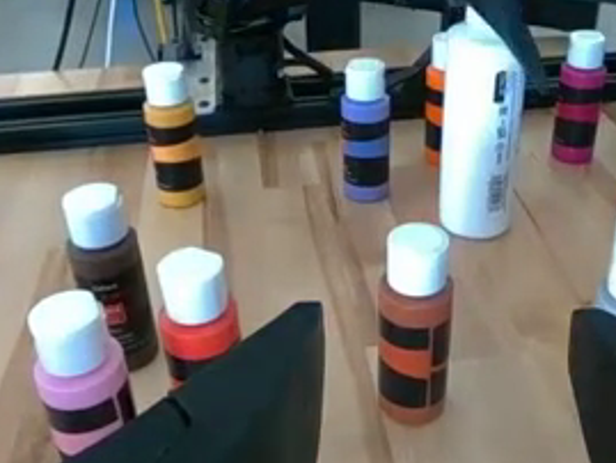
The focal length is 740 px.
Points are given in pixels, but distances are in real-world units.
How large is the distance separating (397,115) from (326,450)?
1.182 feet

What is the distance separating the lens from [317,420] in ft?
0.329

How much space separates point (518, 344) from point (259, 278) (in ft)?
0.532

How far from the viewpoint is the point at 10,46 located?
311.7 centimetres

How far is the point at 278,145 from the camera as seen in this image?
61.4 centimetres

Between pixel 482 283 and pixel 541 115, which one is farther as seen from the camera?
pixel 541 115

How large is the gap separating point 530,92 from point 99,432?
1.605 feet

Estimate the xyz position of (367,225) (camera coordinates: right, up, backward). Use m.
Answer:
(0.042, 0.004, -0.510)

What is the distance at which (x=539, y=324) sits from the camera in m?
0.415

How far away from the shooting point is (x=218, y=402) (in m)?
0.076

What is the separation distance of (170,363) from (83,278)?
0.076m

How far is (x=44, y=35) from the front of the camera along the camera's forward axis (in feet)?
10.524

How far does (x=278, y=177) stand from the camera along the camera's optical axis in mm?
571

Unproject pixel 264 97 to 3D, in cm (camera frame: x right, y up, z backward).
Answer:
(-3.5, 11.3, -62.6)

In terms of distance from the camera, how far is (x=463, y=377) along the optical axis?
385 millimetres

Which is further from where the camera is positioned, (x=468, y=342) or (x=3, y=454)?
(x=468, y=342)

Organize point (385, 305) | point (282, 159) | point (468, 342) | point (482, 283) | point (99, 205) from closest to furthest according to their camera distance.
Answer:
point (385, 305), point (99, 205), point (468, 342), point (482, 283), point (282, 159)

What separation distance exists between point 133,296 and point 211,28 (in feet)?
0.908

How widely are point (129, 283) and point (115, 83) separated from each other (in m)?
0.395

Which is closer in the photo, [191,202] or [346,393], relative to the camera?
[346,393]

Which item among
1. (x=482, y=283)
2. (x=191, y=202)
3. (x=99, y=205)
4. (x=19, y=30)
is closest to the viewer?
(x=99, y=205)

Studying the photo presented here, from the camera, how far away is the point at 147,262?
0.486 metres

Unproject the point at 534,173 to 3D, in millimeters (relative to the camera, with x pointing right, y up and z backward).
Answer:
(176, 45, -559)
